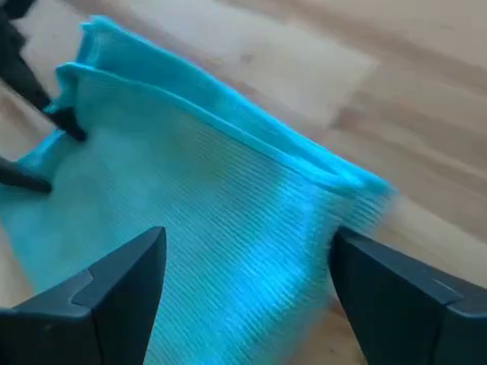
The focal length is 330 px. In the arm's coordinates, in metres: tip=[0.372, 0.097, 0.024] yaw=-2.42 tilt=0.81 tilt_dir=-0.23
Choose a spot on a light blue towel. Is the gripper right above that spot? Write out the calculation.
Light blue towel: pixel (190, 165)
Going straight down, the gripper lands at: (276, 245)
Error right in the picture ~ -0.043 m
Error up in the picture ~ 0.040 m
Picture right, in the arm's axes = (cos(yaw), sin(yaw)) = (cos(-2.42), sin(-2.42)) = (-0.751, -0.661)
Picture up, in the arm's axes = (-sin(yaw), cos(yaw)) = (0.661, -0.751)
Move = error right * picture right + error up * picture up = -0.043 * (-0.751, -0.661) + 0.040 * (0.661, -0.751) = (0.059, -0.002) m
Goal = tip + move = (0.372, 0.097) + (0.059, -0.002) = (0.431, 0.095) m
Length of the move = sqrt(0.059**2 + (-0.002)**2) = 0.059 m
Lined up (within 0.02 m)? 0.059 >= 0.02, so no
